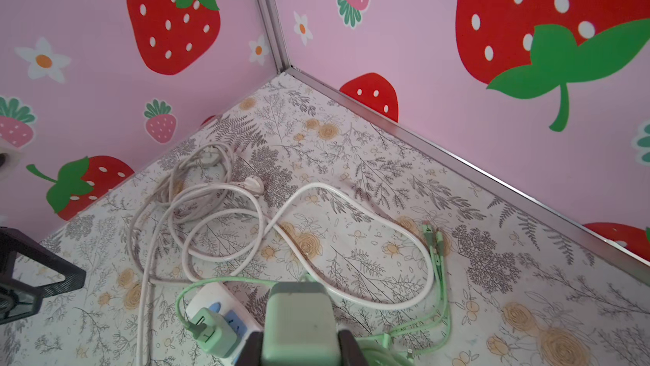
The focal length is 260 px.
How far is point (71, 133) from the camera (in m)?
0.49
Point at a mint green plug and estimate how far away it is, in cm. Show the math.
Position in the image: (216, 339)
Edges: (196, 313), (227, 353)
Span in pixels = sqrt((227 - 196)**2 + (353 - 313)**2) = 51 px
Physical span ~ 5.1 cm
Distance from the camera = focal length * physical span / span in pixels = 260 * 5.1 / 51 = 26.0 cm
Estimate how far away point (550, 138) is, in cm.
30.4
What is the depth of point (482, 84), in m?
0.33
